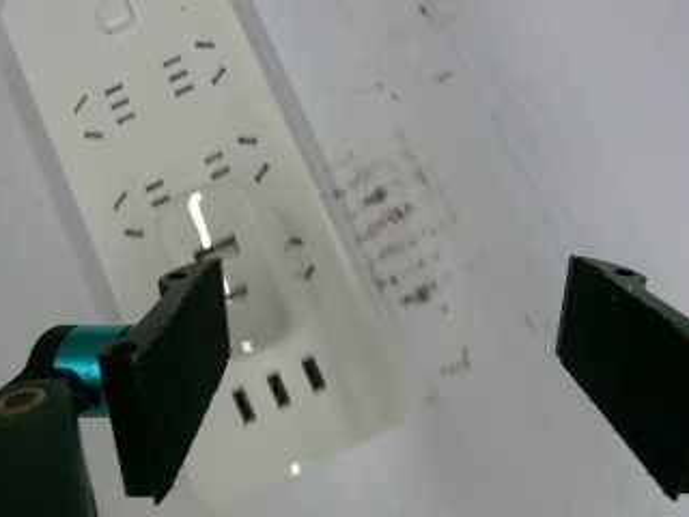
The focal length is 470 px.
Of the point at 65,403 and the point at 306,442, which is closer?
the point at 65,403

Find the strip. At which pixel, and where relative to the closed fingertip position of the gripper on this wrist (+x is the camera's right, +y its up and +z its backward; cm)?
[156, 130], offset (-8.1, 5.5, -6.6)

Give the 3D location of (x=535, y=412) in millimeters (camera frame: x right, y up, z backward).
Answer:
(79, -64, -193)

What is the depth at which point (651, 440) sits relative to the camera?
3.02 inches

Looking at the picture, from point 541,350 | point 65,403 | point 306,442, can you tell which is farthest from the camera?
point 541,350

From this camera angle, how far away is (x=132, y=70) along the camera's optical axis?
18.0 cm

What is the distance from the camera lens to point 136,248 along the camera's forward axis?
17.6 cm

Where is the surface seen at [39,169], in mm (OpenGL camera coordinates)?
(-138, 40, -210)

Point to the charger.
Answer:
(233, 268)

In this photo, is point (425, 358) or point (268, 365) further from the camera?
point (425, 358)

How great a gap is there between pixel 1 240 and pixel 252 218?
125mm

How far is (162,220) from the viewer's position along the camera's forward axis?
176 mm

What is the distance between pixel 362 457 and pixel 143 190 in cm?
13.9

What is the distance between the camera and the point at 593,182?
7.78 inches

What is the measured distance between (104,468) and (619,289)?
21.0 cm

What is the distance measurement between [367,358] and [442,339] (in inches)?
1.69

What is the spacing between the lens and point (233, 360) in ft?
0.564

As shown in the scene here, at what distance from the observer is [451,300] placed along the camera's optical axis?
0.647 ft

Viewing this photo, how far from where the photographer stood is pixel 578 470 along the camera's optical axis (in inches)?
7.49
